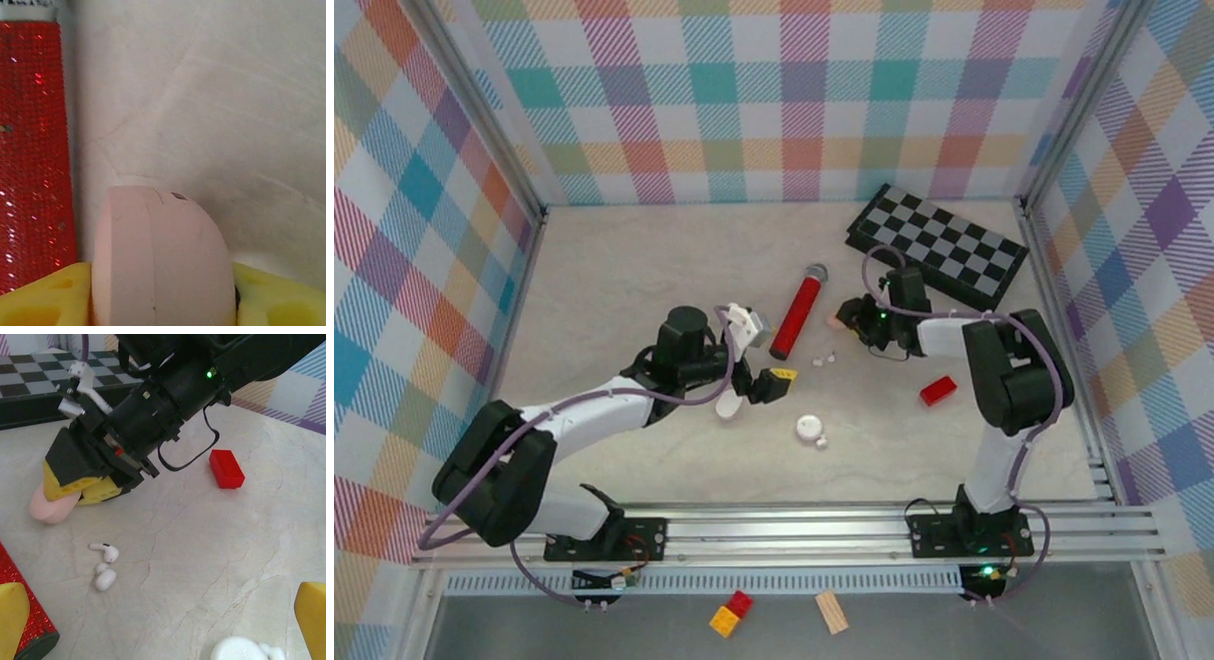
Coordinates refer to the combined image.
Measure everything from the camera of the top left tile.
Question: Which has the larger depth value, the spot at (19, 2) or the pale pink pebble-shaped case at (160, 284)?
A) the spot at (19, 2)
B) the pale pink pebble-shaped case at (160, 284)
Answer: A) the spot at (19, 2)

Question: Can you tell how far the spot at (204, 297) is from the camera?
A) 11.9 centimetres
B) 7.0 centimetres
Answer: B) 7.0 centimetres

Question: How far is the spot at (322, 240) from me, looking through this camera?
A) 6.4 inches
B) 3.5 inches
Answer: B) 3.5 inches

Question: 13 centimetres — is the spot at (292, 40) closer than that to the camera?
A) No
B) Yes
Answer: B) Yes

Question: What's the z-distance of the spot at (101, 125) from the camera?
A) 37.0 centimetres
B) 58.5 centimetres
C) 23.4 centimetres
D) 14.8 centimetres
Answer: D) 14.8 centimetres

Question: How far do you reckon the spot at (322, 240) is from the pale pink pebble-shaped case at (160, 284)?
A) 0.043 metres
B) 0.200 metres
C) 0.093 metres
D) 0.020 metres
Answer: A) 0.043 metres

